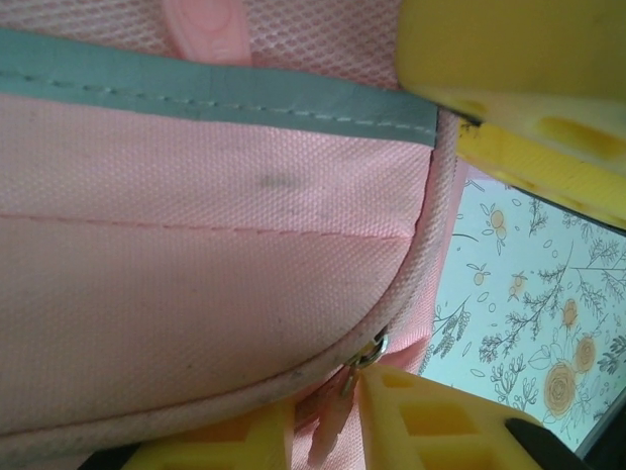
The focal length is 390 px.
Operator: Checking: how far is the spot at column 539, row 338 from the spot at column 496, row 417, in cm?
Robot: 24.9 centimeters
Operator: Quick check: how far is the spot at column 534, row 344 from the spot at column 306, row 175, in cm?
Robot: 27.1 centimeters
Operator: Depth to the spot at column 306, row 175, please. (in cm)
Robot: 6.3 centimeters
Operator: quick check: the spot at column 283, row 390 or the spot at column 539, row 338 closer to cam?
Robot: The spot at column 283, row 390
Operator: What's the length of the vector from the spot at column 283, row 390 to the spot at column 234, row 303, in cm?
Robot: 1.7 centimeters
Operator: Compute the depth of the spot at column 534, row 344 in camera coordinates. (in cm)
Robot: 26.9 centimeters
